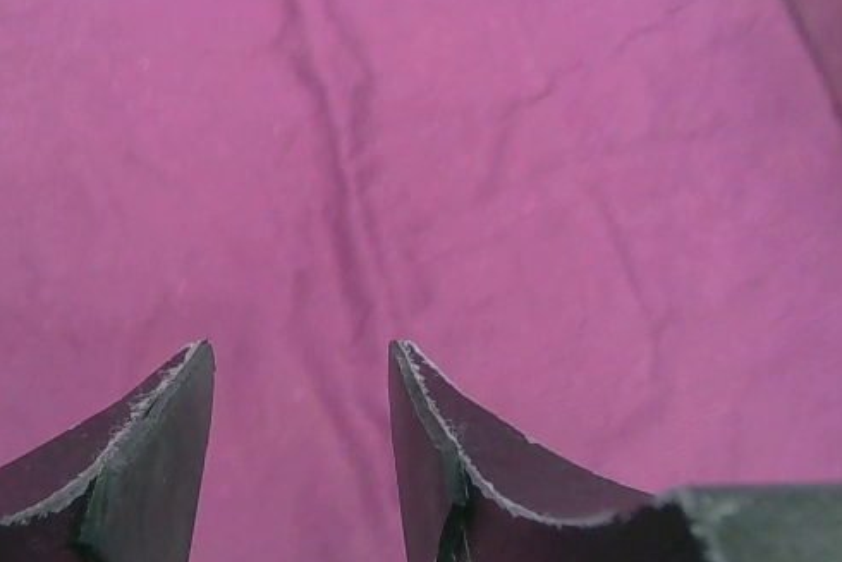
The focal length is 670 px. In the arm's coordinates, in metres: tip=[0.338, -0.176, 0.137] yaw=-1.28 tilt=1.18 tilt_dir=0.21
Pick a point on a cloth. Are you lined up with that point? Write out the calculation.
Cloth: pixel (311, 95)
Where the gripper would land if lowered vertically: (254, 403)
Offset right in the image ≈ 0.020 m
Offset up in the image ≈ 0.138 m
Image right, in the arm's axes = (cos(yaw), sin(yaw)) = (cos(-1.28), sin(-1.28)) = (0.287, -0.958)
Image up, in the arm's axes = (-sin(yaw), cos(yaw)) = (0.958, 0.287)
Move = offset right × image right + offset up × image up = 0.020 × (0.287, -0.958) + 0.138 × (0.958, 0.287) = (0.138, 0.020) m
Goal = tip + move = (0.338, -0.176) + (0.138, 0.020) = (0.476, -0.156) m
Length of the move = √(0.138² + 0.020²) = 0.139 m
Lined up (within 0.02 m)? 0.139 ≥ 0.02, so no
